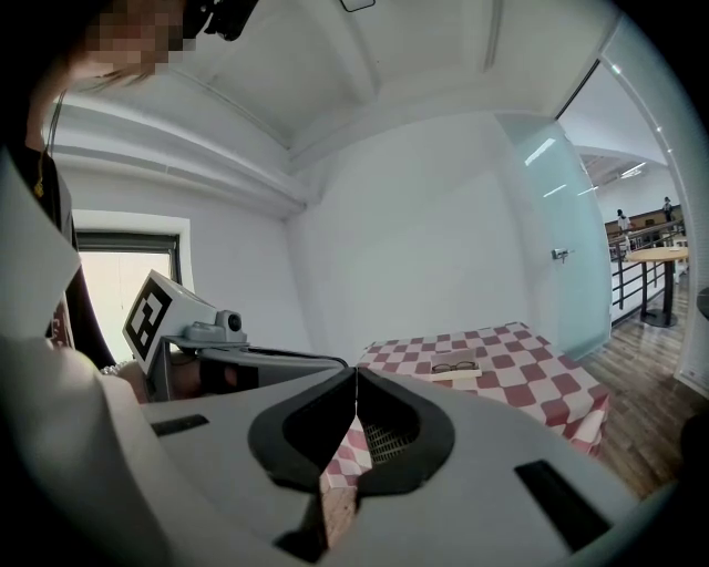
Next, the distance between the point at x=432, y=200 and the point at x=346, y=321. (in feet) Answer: Going straight from the point at x=432, y=200 to the point at x=346, y=321 covers 4.4 feet.
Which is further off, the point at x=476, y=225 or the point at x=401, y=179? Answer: Out of the point at x=476, y=225 and the point at x=401, y=179, the one further from the camera is the point at x=401, y=179.
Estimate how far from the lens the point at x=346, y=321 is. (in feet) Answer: The range from the camera to the point at x=346, y=321 is 5.3 feet.
